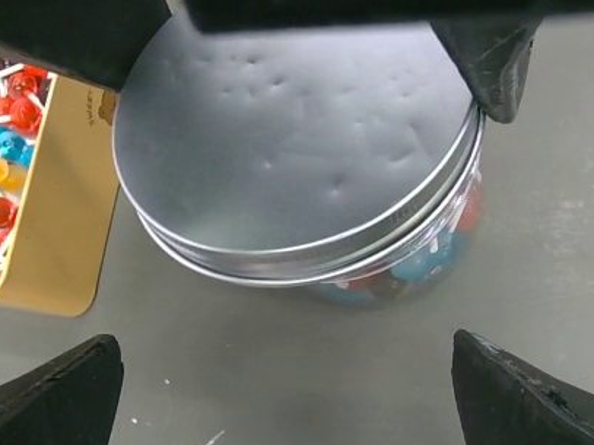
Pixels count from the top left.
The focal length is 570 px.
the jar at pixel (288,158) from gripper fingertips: 5 centimetres
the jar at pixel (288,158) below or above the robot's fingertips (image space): above
